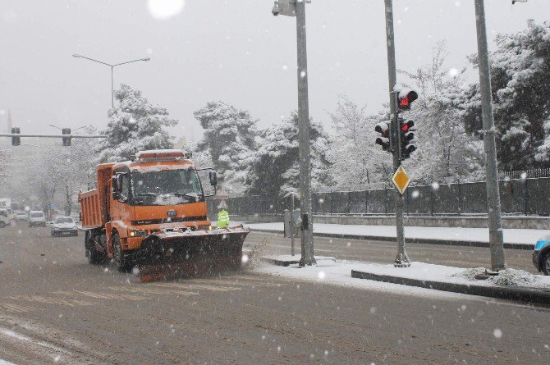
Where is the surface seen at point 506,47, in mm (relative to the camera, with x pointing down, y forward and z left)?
(-7146, 35781, -12234)

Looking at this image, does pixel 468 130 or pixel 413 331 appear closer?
pixel 413 331

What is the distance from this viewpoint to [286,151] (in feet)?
175

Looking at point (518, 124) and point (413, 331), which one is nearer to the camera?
point (413, 331)

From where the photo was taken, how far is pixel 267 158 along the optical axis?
179 ft

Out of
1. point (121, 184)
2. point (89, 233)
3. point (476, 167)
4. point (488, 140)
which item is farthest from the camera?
point (476, 167)

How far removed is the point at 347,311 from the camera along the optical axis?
9766 millimetres

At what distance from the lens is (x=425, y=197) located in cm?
3578

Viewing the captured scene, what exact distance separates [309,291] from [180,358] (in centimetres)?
543

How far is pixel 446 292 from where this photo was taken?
461 inches

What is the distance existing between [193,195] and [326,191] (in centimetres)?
3230

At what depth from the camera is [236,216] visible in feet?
204

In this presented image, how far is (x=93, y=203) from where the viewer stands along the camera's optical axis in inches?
789

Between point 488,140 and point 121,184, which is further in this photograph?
point 121,184

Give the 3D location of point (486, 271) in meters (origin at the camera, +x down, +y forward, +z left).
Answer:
(1.59, 12.14, -3.78)

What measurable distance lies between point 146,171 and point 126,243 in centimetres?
180

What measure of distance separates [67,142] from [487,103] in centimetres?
2828

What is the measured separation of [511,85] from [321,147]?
73.7 ft

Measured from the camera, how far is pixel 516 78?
33.7 m

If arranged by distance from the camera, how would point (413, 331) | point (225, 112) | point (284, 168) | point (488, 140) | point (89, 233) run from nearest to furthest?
point (413, 331), point (488, 140), point (89, 233), point (284, 168), point (225, 112)

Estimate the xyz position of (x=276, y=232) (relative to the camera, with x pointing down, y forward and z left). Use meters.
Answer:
(3.00, 40.69, -0.07)

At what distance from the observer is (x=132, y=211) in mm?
15930

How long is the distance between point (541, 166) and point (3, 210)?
175 feet
